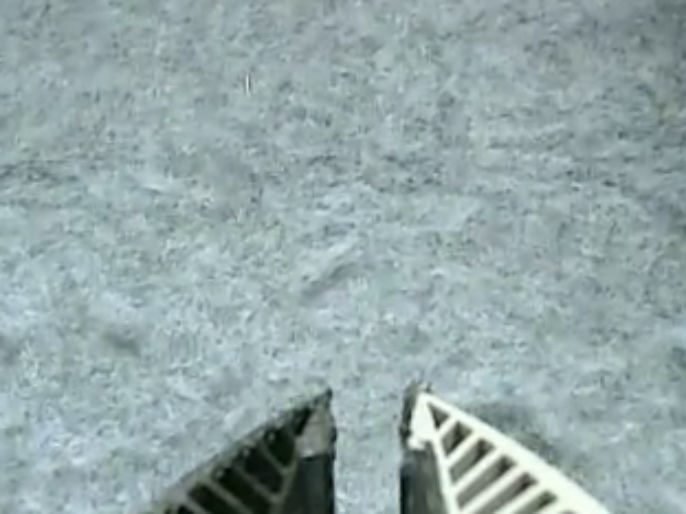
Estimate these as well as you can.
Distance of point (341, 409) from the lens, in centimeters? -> around 18.8 centimeters
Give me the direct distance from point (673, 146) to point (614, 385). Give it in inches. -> around 2.1 inches
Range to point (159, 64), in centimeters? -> around 23.5 centimeters
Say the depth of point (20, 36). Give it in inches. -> around 9.8 inches
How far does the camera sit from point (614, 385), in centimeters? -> around 17.9 centimeters
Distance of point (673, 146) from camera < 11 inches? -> yes
